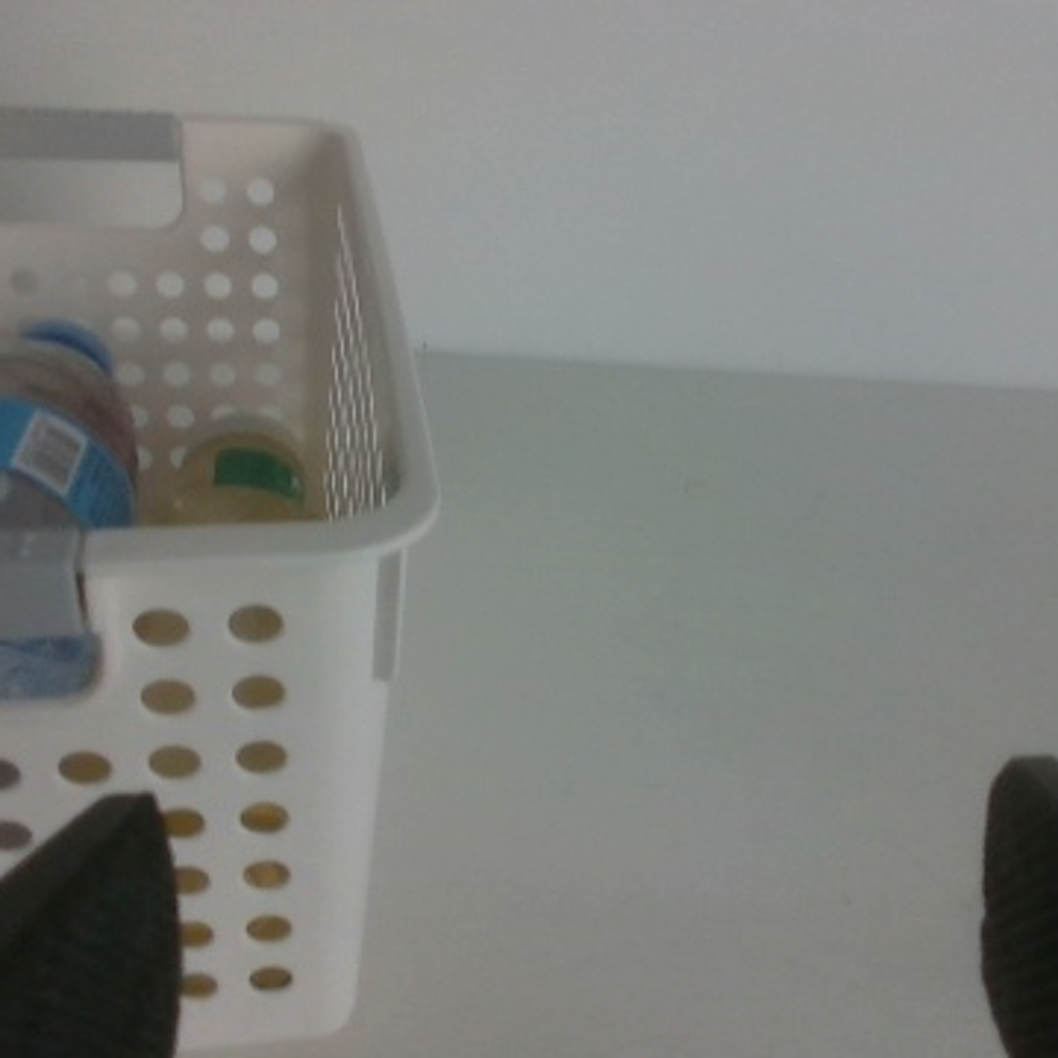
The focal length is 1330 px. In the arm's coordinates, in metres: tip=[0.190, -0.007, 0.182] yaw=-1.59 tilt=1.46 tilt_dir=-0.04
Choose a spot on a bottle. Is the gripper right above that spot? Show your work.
Bottle: at (4, 454)
Spot straight below the gripper: below the picture
Gap right in the picture ≈ -0.125 m
Gap up in the picture ≈ 0.196 m
Picture right, in the arm's axes = (cos(yaw), sin(yaw)) = (cos(-1.59), sin(-1.59)) = (-0.019, -1.000)
Picture up, in the arm's axes = (-sin(yaw), cos(yaw)) = (1.000, -0.019)
Move = gap right * picture right + gap up * picture up = -0.125 * (-0.019, -1.000) + 0.196 * (1.000, -0.019) = (0.198, 0.121) m
Goal = tip + move = (0.190, -0.007) + (0.198, 0.121) = (0.388, 0.114) m
Distance to move = sqrt(0.198^2 + 0.121^2) = 0.232 m
Lined up (within 0.02 m)? 0.232 >= 0.02, so no
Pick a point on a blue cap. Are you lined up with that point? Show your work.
Blue cap: at (63, 333)
Spot straight below the gripper: below the picture
Gap right in the picture ≈ -0.148 m
Gap up in the picture ≈ 0.316 m
Picture right, in the arm's axes = (cos(yaw), sin(yaw)) = (cos(-1.59), sin(-1.59)) = (-0.019, -1.000)
Picture up, in the arm's axes = (-sin(yaw), cos(yaw)) = (1.000, -0.019)
Move = gap right * picture right + gap up * picture up = -0.148 * (-0.019, -1.000) + 0.316 * (1.000, -0.019) = (0.319, 0.142) m
Goal = tip + move = (0.190, -0.007) + (0.319, 0.142) = (0.509, 0.135) m
Distance to move = sqrt(0.319^2 + 0.142^2) = 0.349 m
Lined up (within 0.02 m)? 0.349 >= 0.02, so no
